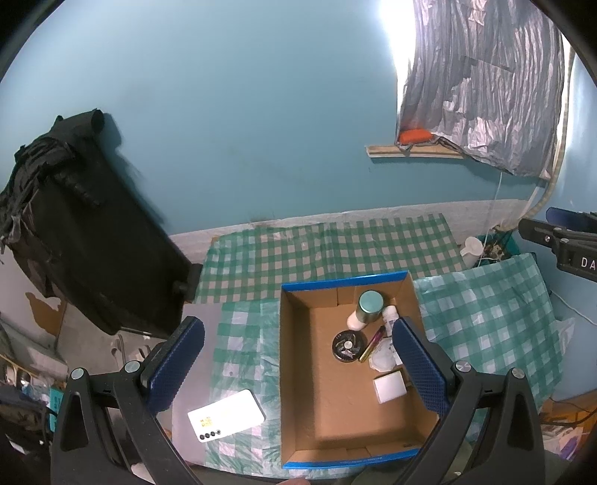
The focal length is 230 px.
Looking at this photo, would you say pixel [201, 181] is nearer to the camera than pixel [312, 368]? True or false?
False
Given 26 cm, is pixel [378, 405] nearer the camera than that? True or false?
False
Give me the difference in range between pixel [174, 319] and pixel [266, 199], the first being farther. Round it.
14 cm
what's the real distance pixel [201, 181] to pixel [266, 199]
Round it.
28 cm
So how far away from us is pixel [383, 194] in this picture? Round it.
89 cm
